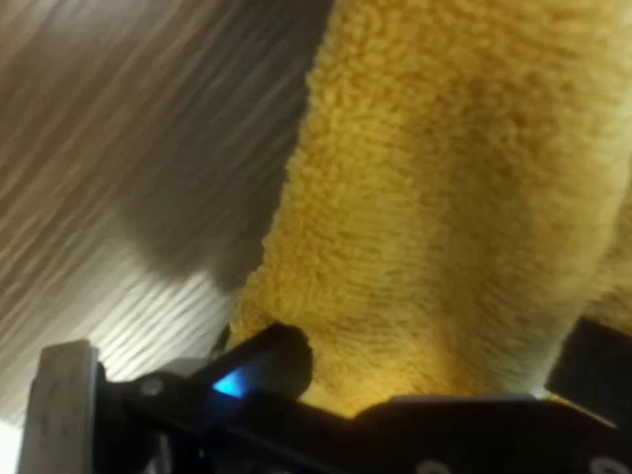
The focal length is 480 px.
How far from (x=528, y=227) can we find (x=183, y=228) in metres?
0.084

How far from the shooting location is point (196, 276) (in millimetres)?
130

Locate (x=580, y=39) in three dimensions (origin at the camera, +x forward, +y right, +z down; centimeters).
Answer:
(9.3, 5.1, -3.8)

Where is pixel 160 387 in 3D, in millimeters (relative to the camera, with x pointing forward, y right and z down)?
(97, -31, 30)

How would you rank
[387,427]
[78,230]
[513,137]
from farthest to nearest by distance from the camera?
1. [78,230]
2. [513,137]
3. [387,427]

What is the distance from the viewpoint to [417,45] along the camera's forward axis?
101 millimetres

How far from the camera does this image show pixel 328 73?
0.103m

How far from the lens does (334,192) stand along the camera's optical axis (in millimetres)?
114

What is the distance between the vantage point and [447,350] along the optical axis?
0.440 feet

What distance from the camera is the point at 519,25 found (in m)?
0.094

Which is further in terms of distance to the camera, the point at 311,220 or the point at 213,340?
the point at 213,340

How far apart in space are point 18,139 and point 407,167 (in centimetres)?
9.0

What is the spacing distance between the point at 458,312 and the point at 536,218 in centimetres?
3.4

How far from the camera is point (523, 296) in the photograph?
0.388ft

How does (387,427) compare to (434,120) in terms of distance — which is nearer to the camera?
(387,427)

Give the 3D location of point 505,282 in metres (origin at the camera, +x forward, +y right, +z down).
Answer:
(0.119, 0.047, 0.011)

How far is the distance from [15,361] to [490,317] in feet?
0.449

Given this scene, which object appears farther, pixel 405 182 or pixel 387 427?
pixel 405 182

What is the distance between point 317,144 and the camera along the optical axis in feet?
0.358

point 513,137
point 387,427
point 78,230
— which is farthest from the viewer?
point 78,230

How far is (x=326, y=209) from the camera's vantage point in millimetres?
116

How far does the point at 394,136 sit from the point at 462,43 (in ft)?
0.078

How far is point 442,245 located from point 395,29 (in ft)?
0.174
